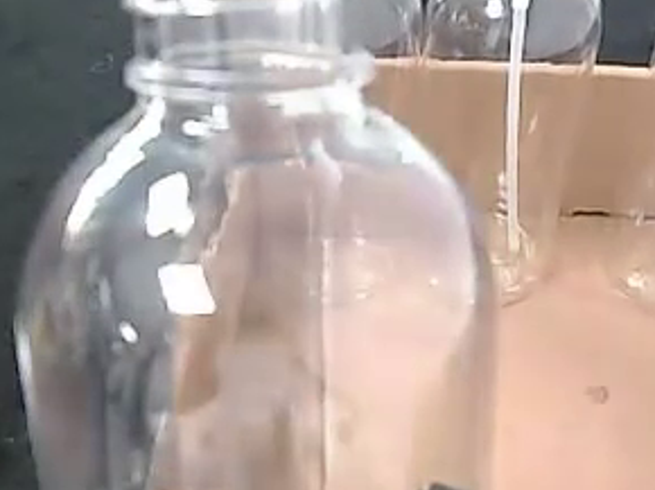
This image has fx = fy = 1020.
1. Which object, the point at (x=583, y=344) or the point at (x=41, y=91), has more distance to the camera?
Looks like the point at (x=41, y=91).
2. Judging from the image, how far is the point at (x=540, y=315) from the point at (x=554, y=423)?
They're about 33 millimeters apart.
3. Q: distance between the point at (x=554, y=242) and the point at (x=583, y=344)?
Just about 31 millimeters.
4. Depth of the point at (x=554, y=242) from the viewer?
Around 277 millimeters.
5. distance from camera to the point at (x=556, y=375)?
253 millimeters, roughly.
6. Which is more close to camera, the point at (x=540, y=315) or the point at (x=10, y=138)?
That would be the point at (x=540, y=315).
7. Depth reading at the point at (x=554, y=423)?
244 millimeters.
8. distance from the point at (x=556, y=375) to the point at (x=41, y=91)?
Best guess: 181 millimeters.
